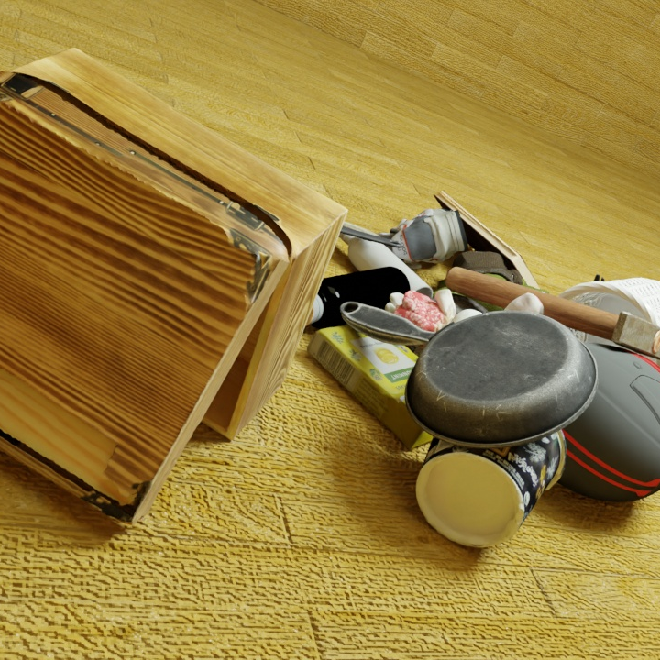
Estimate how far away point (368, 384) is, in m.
0.94
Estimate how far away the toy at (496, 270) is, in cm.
129.2
